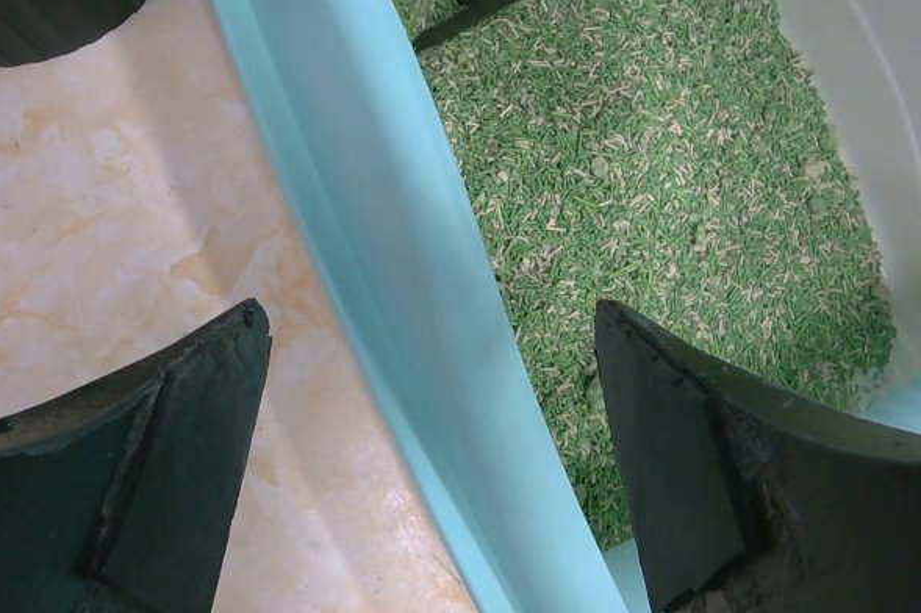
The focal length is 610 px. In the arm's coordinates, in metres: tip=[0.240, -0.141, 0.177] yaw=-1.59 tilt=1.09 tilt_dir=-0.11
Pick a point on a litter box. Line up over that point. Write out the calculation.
Litter box: at (349, 124)
Spot straight below the gripper: (417, 325)
Error right in the picture ≈ -0.021 m
Error up in the picture ≈ 0.057 m
Picture right, in the arm's axes = (cos(yaw), sin(yaw)) = (cos(-1.59), sin(-1.59)) = (-0.019, -1.000)
Picture up, in the arm's axes = (-sin(yaw), cos(yaw)) = (1.000, -0.019)
Move = error right · picture right + error up · picture up = -0.021 · (-0.019, -1.000) + 0.057 · (1.000, -0.019) = (0.057, 0.020) m
Target = tip + move = (0.240, -0.141) + (0.057, 0.020) = (0.297, -0.121) m
Length of the move = √(0.057² + 0.020²) = 0.060 m
Lined up to begin with (within 0.02 m)? 0.060 ≥ 0.02, so no
